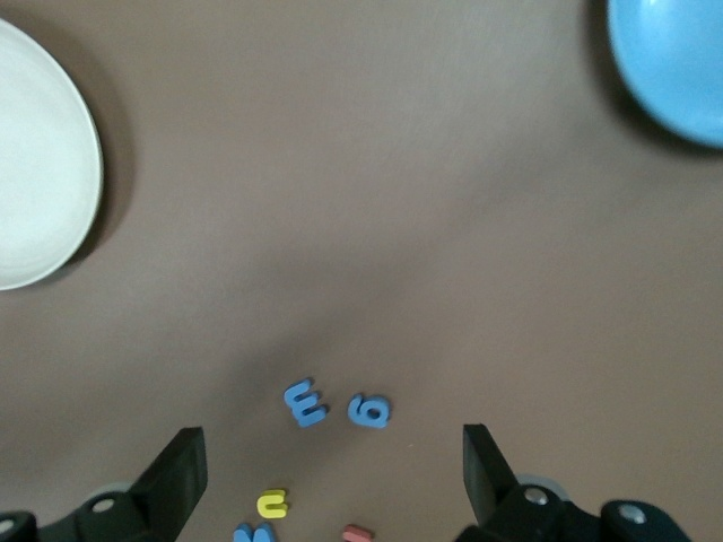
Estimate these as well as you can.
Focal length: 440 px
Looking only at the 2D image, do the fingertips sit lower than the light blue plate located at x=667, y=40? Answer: Yes.
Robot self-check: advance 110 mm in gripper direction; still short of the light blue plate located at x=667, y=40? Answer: Yes
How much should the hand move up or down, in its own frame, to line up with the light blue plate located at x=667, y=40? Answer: Move the gripper 201 mm up.
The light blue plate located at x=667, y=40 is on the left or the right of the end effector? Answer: The answer is right.
